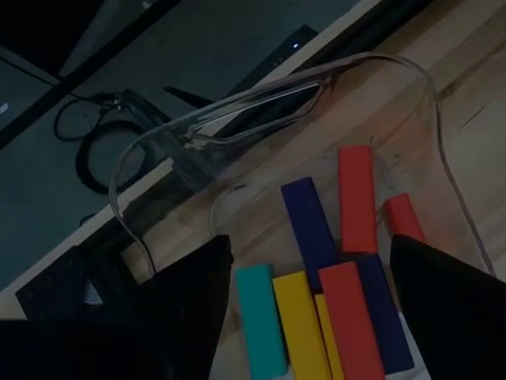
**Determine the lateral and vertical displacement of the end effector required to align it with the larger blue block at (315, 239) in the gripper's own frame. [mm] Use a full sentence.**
To line the gripper up with the larger blue block at (315, 239) in its own frame, it should move 10 millimeters right and 56 millimeters down.

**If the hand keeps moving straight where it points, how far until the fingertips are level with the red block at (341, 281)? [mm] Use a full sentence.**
Counting only the direction the gripper points, the red block at (341, 281) is ahead of the jaw tips by 89 millimeters.

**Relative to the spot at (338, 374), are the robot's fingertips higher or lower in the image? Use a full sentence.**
The robot's fingertips are higher in the image.

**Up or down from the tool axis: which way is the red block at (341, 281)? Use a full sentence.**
To aim directly at the red block at (341, 281), the end effector must shift, in its own frame, down.

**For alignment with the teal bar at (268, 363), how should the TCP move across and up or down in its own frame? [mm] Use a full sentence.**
To center the teal bar at (268, 363) on the tool axis, the gripper moves 22 millimeters left and 130 millimeters down.

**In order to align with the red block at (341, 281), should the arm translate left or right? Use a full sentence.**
The lateral correction needed for the red block at (341, 281) is to the right.

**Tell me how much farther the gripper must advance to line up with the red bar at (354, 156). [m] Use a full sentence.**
Counting only the direction the gripper points, the red bar at (354, 156) is ahead of the jaw tips by 0.142 meters.

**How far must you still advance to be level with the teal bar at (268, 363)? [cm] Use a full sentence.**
Depth-wise, along the approach, the teal bar at (268, 363) lies in front of the fingers by 7.9 centimeters.

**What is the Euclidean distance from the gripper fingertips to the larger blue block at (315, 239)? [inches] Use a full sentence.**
The distance separating the larger blue block at (315, 239) from the fingertips is 5.1 inches.

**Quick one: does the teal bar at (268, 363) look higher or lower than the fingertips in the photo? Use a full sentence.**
In the photo, the teal bar at (268, 363) appears lower than the fingertips.

